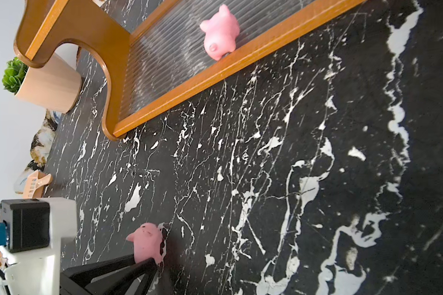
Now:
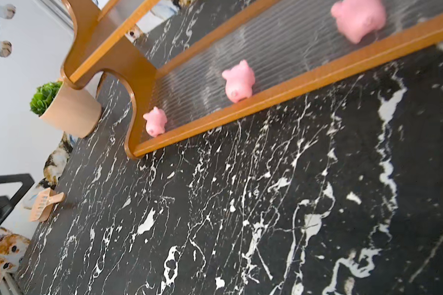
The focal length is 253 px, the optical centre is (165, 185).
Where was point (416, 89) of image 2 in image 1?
[435, 8]
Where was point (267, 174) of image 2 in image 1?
[256, 134]
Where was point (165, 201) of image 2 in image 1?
[150, 174]
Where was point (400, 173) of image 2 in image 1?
[414, 119]
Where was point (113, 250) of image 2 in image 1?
[102, 231]
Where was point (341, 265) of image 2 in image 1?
[342, 234]
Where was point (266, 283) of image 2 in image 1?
[259, 258]
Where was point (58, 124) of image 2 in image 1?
[38, 101]
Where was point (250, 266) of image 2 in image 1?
[241, 240]
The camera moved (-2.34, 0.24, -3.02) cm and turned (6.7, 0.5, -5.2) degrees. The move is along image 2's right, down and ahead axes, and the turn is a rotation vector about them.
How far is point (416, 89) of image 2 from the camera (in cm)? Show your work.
Same point in image 1: (435, 8)
Lens distortion: small, but non-square pixels can throw off triangulation
Depth by eye ≈ 19.9 cm
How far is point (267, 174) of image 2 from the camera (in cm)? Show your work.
Same point in image 1: (256, 134)
Lens distortion: small
Without the rotation = (256, 134) rotated by (-6.7, -0.5, 5.2) degrees = (255, 172)
Disparity in x = 255 − 267 = -12 px
Pixels from centre = 255 − 165 = 90 px
Depth = (focal length × move right − pixels from centre × move ahead) / disparity = (253 × (-2.34) − 90 × (-3.02)) / (-12) = (-592.02 − (-271.8)) / (-12) = -320.22 / (-12) = 26.7 cm
